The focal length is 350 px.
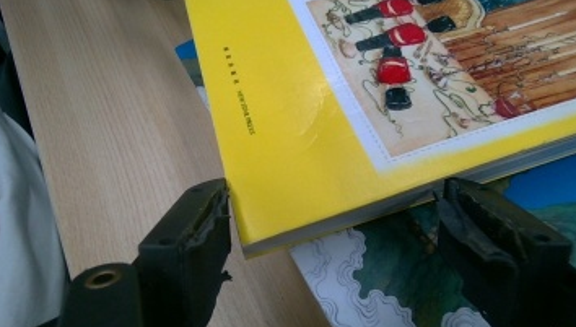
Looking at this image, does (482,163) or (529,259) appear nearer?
(529,259)

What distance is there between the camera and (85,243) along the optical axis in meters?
0.153

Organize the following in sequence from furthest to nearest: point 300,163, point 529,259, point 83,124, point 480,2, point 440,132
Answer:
point 83,124, point 480,2, point 440,132, point 300,163, point 529,259

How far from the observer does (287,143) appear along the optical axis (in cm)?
10.5

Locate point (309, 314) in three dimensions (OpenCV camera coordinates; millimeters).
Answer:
(8, 57, 131)

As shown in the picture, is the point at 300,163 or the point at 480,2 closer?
the point at 300,163

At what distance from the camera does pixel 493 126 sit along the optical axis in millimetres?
119

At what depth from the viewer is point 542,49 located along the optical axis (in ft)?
0.439

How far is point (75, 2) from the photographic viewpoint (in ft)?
0.766

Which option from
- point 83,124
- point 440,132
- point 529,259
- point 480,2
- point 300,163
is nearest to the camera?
point 529,259

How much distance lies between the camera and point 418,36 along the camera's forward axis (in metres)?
0.143

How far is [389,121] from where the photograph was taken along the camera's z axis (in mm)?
124

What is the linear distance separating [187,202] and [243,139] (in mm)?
31

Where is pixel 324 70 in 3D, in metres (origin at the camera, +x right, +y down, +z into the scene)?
(0.014, -0.036, 0.138)

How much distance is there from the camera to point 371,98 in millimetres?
130

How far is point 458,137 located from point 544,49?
0.058 m

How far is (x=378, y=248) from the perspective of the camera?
120 millimetres

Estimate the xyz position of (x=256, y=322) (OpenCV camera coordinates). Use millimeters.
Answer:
(-12, 60, 131)

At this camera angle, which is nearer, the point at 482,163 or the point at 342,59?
the point at 482,163

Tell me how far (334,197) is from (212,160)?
75 millimetres

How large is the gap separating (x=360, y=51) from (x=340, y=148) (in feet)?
0.151

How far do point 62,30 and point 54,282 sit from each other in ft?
0.485
